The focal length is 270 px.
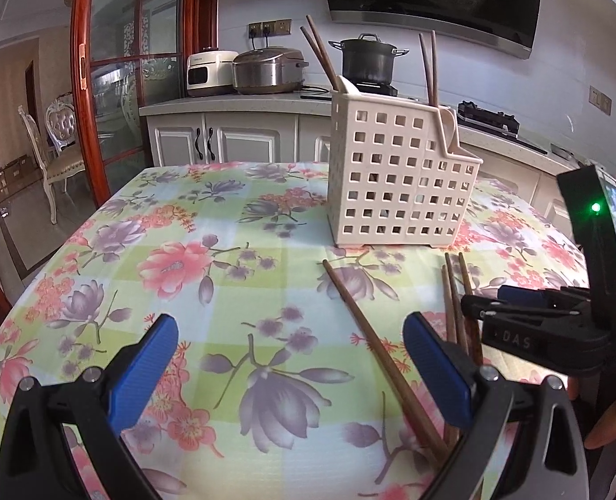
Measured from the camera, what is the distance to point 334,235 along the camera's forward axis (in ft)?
0.905

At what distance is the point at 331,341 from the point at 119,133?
1433mm

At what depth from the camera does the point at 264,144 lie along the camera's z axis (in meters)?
0.854

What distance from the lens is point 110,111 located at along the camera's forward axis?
0.933m

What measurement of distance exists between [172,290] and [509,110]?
140.5 cm

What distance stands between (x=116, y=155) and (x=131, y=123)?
0.626 feet

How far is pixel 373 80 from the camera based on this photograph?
790 millimetres

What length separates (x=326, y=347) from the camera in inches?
7.16

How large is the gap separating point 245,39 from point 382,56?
0.884m

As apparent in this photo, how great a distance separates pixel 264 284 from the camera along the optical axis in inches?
9.04

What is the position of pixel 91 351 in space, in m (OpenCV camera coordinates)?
(-0.163, 0.080, 0.150)

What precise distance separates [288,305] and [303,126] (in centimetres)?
69.4

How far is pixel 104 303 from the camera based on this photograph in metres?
0.191

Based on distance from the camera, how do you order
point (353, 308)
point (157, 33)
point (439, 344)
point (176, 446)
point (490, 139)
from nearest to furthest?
point (439, 344)
point (176, 446)
point (353, 308)
point (490, 139)
point (157, 33)

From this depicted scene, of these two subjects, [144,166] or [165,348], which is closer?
[165,348]

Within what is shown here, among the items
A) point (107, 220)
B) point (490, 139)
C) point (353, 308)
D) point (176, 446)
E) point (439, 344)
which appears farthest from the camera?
point (490, 139)

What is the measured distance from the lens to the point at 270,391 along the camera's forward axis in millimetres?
152

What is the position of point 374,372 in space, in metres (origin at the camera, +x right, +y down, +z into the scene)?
(0.045, 0.082, 0.166)

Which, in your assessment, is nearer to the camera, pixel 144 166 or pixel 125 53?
pixel 125 53

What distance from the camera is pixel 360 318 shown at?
0.653 ft

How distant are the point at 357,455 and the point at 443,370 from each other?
0.087 meters

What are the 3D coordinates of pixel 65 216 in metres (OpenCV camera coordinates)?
(-2.167, -0.283, 1.732)

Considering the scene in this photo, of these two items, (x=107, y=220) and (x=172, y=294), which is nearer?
(x=172, y=294)
